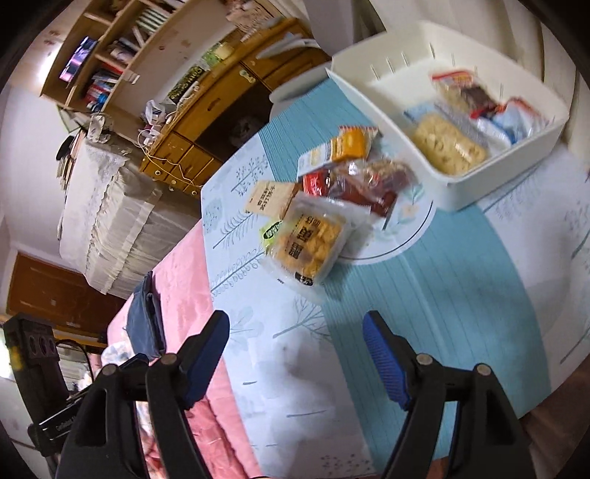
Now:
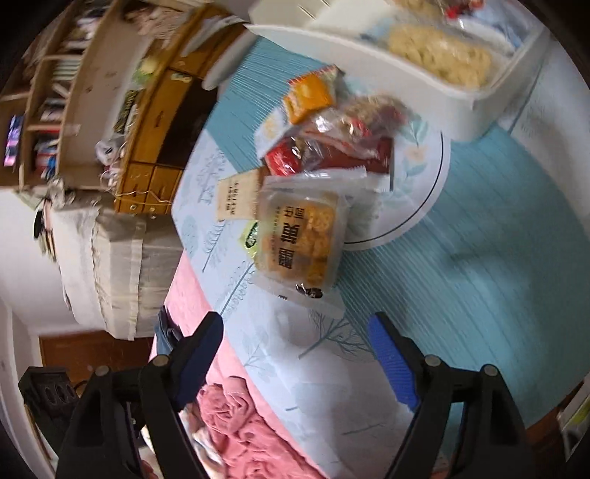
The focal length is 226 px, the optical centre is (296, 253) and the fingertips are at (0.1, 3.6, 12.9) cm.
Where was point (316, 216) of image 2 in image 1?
[327, 228]
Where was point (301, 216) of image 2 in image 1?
[316, 225]
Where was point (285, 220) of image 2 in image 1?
[304, 225]
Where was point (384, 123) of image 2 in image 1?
[394, 182]
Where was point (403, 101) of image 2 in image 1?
[413, 170]
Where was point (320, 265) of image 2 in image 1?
[318, 264]
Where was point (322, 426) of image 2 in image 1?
[271, 406]
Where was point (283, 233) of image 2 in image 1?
[299, 233]
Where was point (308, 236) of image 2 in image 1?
[316, 241]
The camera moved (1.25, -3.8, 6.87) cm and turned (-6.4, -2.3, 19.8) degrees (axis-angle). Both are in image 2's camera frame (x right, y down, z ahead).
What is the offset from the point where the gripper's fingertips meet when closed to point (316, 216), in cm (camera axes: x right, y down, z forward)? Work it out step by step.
Same point in image 1: (327, 228)
Lens distortion: small
Without the rotation = (327, 228) rotated by (6.4, 2.3, -19.8) degrees = (322, 191)
Parallax in y = 191 - 216 = -25 px
Pixels from centre = 191 - 253 = -62 px
Depth = (focal length × move down - pixels from centre × move ahead) / parallax = (226 × (-3.8) - (-62) × 6.87) / (-25) = (-858.8 - (-425.94)) / (-25) = -432.86 / (-25) = 17.3 cm
Right of the camera = (x - centre x) × depth / focal length = (316 - 296) × 17.3 / 226 = 1.5 cm
Down from the camera = (y - centre y) × depth / focal length = (216 - 253) × 17.3 / 226 = -2.8 cm
From the fingertips = (right, down, depth) - fingertips = (1.5, -2.8, 17.3) - (0.1, 3.6, 12.9) = (1.4, -6.4, 4.4) cm
If I closed now, would that point be between the fingertips? no
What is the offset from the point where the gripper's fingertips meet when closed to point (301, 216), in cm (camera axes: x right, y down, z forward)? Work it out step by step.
Same point in image 1: (316, 225)
Lens distortion: small
Without the rotation = (316, 225) rotated by (6.4, 2.3, -19.8) degrees = (310, 192)
Parallax in y = 192 - 216 = -24 px
Pixels from centre = 192 - 253 = -61 px
Depth = (focal length × move down - pixels from centre × move ahead) / parallax = (226 × (-3.8) - (-61) × 6.87) / (-24) = (-858.8 - (-419.07)) / (-24) = -439.73 / (-24) = 18.3 cm
Right of the camera = (x - centre x) × depth / focal length = (301 - 296) × 18.3 / 226 = 0.4 cm
Down from the camera = (y - centre y) × depth / focal length = (216 - 253) × 18.3 / 226 = -3.0 cm
From the fingertips = (right, down, depth) - fingertips = (0.4, -3.0, 18.3) - (0.1, 3.6, 12.9) = (0.3, -6.6, 5.4) cm
If I closed now, would that point be between the fingertips? no
